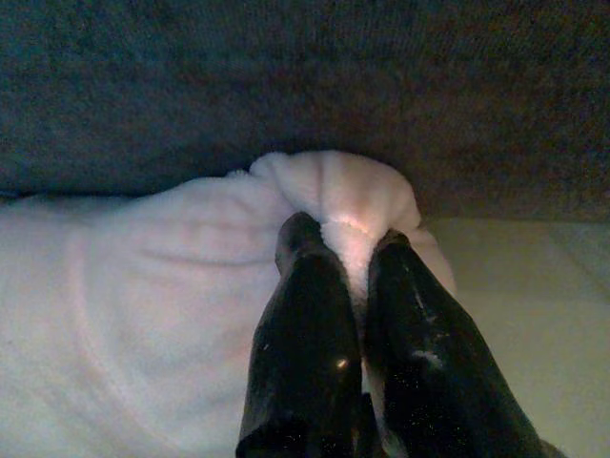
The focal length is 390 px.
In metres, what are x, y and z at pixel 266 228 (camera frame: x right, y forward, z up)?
(-0.011, 0.107, -0.001)

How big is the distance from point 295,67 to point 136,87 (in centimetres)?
3.8

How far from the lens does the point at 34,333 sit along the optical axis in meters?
0.119

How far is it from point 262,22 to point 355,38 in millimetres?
18

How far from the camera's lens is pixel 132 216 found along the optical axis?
0.127 metres

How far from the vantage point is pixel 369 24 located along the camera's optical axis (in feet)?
0.224

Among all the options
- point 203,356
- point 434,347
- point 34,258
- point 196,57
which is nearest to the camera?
point 434,347

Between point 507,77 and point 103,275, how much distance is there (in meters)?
0.122

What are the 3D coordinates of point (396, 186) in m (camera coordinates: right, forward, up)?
(0.023, 0.099, 0.010)

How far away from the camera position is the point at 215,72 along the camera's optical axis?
82mm

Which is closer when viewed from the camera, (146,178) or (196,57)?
(196,57)

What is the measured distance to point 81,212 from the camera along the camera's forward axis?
0.140 meters

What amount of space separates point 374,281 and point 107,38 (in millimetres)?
72

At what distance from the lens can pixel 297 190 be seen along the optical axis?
0.313 feet

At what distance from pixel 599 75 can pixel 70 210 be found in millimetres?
164

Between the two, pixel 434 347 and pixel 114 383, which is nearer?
pixel 434 347

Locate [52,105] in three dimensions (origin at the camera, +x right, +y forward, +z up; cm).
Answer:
(-6.4, 9.5, 3.0)

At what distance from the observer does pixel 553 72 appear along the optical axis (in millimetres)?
75

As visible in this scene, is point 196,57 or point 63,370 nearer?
point 196,57

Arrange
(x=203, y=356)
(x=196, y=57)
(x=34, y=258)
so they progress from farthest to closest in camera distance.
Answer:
1. (x=34, y=258)
2. (x=203, y=356)
3. (x=196, y=57)

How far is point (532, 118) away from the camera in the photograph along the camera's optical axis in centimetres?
8.6

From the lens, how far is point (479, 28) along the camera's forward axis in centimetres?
6.7

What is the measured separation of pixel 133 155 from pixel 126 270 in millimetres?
35
